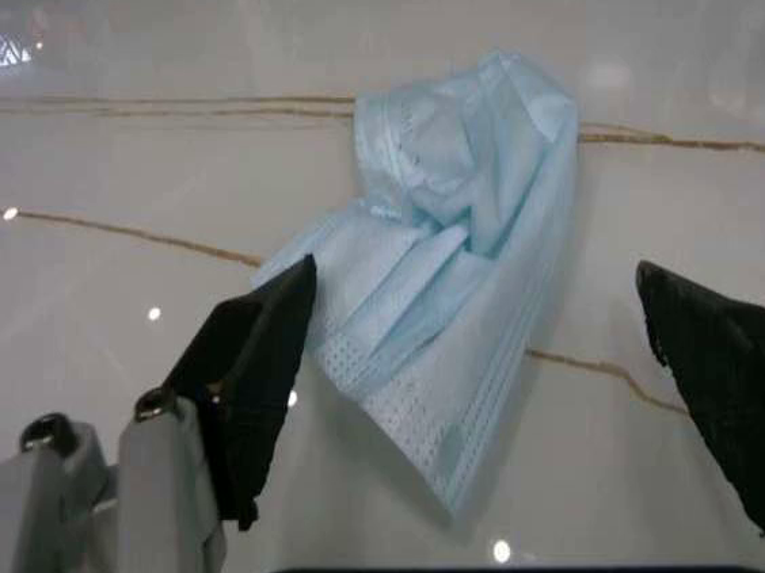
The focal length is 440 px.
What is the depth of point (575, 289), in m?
0.139
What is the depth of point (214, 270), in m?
0.163
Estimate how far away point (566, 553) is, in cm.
9.7
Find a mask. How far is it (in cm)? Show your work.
Pixel: (448, 272)
Edge pixels: (325, 219), (541, 308)
Span in pixels = √((541 − 325)² + (308 − 219)²) = 234 px
True span ≈ 7.7 cm
Depth = focal length × true span / span in pixels = 440 × 7.7 / 234 = 14.5 cm
